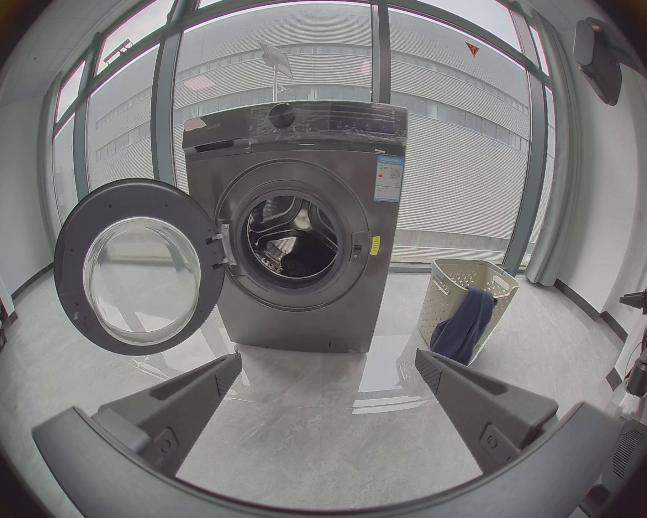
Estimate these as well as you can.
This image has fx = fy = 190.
So how far away from us is the spot at <211, 319> in this picture? Report lengths in inches. No need to be exact. Digits only.
Answer:
33
depth from camera for the spot at <312, 105>
Report lengths in inches. No need to be exact. Digits only.
Answer:
14
Length of the straight line joining the spot at <274, 341> and the spot at <452, 146>? Report lengths in inches. No need to be exact. Digits only.
Answer:
63
The spot at <283, 120> and the spot at <452, 146>: which is further from the camera?
Answer:
spot at <452, 146>
What's the camera depth reading for the spot at <159, 307>? Report lengths in inches. No need to be exact. Digits only.
Answer:
14
Distance of the spot at <274, 341> from the lens? Report lengths in inches. No need to be exact. Digits only.
Answer:
27
How distant is the spot at <312, 105> from the spot at <159, 307>? Report lengths in inches. No need to be exact. Digits only.
Answer:
24
